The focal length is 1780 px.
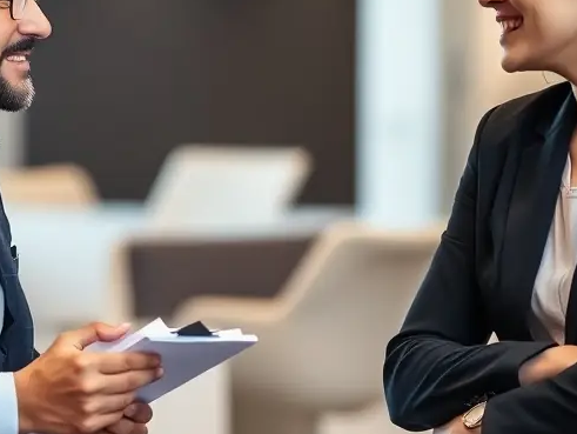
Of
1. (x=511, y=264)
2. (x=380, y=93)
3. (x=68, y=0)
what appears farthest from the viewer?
(x=68, y=0)

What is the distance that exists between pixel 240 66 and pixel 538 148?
1173 cm

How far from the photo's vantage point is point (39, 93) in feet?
43.5

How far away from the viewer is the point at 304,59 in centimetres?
1421

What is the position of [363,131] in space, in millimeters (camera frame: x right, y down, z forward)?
(444, -507, 10568)

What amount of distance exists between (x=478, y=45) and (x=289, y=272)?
450 centimetres

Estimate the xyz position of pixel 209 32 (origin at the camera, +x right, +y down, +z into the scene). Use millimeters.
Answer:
(-607, -1422, 13745)

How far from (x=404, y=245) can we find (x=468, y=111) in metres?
5.41

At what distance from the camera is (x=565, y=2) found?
2.16 meters

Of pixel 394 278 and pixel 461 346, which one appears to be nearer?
pixel 461 346

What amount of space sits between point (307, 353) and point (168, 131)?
28.3ft

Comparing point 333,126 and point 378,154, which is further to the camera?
point 333,126

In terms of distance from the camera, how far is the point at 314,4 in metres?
14.2

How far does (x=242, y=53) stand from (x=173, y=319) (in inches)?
326

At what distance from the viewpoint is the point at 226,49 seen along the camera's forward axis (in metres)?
13.8

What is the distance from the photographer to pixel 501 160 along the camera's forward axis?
2280mm

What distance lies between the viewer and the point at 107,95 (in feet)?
43.8

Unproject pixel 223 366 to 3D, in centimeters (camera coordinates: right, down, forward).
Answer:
(-18, 42, 499)

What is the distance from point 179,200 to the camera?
31.6ft

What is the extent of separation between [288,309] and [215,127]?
8.89 metres

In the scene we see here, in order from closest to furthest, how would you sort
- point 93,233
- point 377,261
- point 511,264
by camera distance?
point 511,264
point 377,261
point 93,233

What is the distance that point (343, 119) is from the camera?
14476 millimetres

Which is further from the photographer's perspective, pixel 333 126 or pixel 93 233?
pixel 333 126
